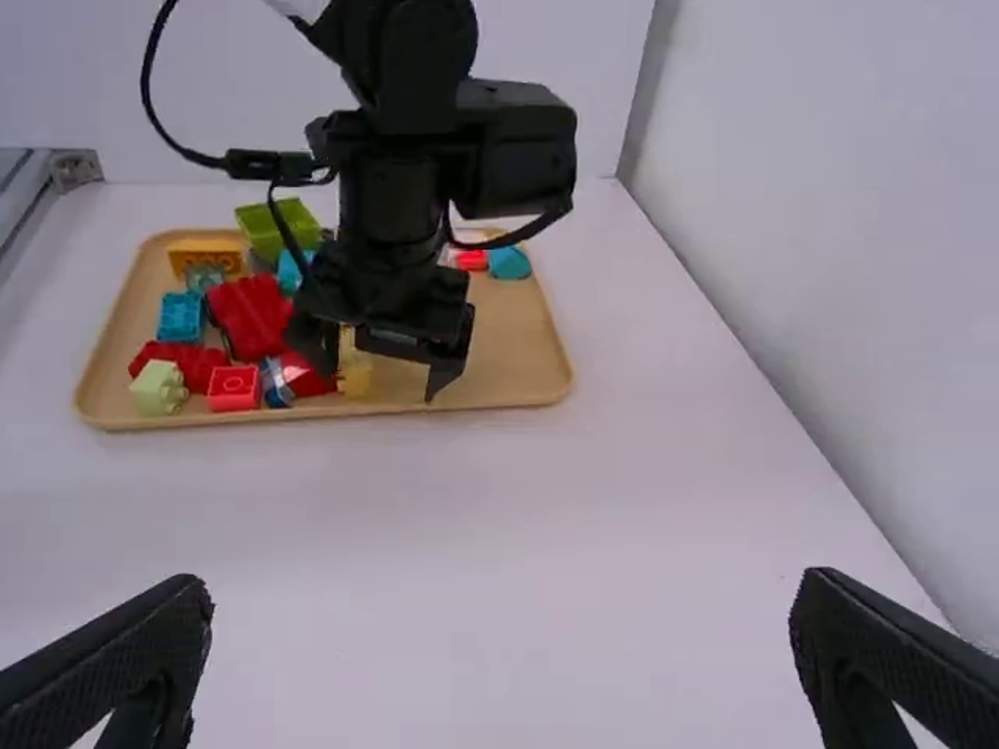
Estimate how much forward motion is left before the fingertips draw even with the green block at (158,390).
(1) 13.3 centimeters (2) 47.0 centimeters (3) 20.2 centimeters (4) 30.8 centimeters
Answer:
(4) 30.8 centimeters
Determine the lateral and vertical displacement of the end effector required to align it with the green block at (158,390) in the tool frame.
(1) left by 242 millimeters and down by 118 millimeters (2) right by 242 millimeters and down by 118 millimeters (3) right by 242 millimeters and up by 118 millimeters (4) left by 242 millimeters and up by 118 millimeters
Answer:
(1) left by 242 millimeters and down by 118 millimeters
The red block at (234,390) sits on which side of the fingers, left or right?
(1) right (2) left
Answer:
(2) left
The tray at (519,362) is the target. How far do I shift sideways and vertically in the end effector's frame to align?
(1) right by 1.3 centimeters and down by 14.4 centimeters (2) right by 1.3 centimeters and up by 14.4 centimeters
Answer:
(1) right by 1.3 centimeters and down by 14.4 centimeters
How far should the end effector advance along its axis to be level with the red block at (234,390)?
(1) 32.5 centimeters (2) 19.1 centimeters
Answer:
(1) 32.5 centimeters
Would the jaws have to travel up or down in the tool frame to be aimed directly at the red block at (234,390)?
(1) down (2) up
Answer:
(1) down
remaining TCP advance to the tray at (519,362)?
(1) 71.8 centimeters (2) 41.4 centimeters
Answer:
(2) 41.4 centimeters
